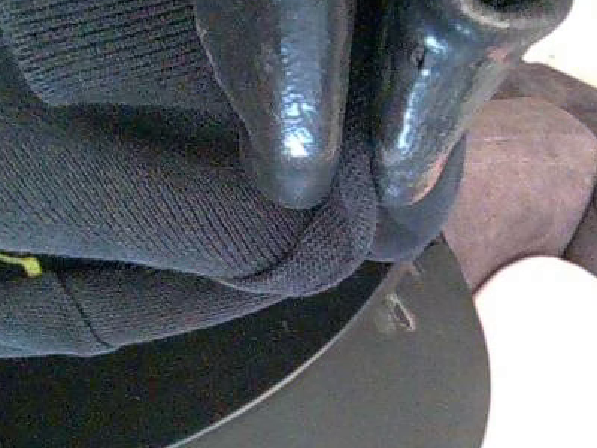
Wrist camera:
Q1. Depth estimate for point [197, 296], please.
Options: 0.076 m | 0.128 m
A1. 0.128 m

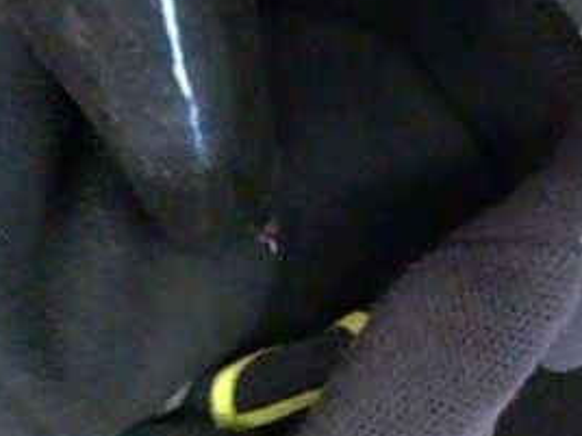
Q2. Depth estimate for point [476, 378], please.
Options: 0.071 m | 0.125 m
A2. 0.071 m

